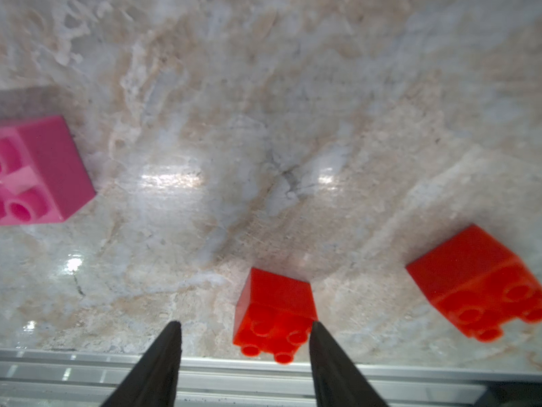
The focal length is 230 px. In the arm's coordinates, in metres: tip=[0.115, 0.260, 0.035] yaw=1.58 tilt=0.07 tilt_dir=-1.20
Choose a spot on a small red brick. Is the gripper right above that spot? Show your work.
Small red brick: at (274, 314)
Spot straight below the gripper: (251, 325)
Offset right in the picture ≈ 0.010 m
Offset up in the picture ≈ 0.004 m
Picture right, in the arm's axes = (cos(yaw), sin(yaw)) = (cos(1.58), sin(1.58)) = (-0.009, 1.000)
Picture up, in the arm's axes = (-sin(yaw), cos(yaw)) = (-1.000, -0.009)
Move = offset right × picture right + offset up × picture up = 0.010 × (-0.009, 1.000) + 0.004 × (-1.000, -0.009) = (-0.004, 0.010) m
Target = tip + move = (0.115, 0.260) + (-0.004, 0.010) = (0.111, 0.270) m
Distance to move = √((-0.004)² + 0.010²) = 0.011 m
Lined up (within 0.02 m)? 0.011 < 0.02, so yes
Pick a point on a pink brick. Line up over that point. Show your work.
Pink brick: at (11, 172)
Spot straight below the gripper: (251, 325)
Offset right in the picture ≈ -0.074 m
Offset up in the picture ≈ 0.065 m
Picture right, in the arm's axes = (cos(yaw), sin(yaw)) = (cos(1.58), sin(1.58)) = (-0.009, 1.000)
Picture up, in the arm's axes = (-sin(yaw), cos(yaw)) = (-1.000, -0.009)
Move = offset right × picture right + offset up × picture up = -0.074 × (-0.009, 1.000) + 0.065 × (-1.000, -0.009) = (-0.064, -0.075) m
Target = tip + move = (0.115, 0.260) + (-0.064, -0.075) = (0.051, 0.185) m
Distance to move = √((-0.064)² + (-0.075)²) = 0.099 m
Lined up before moving (within 0.02 m)? 0.099 ≥ 0.02, so no
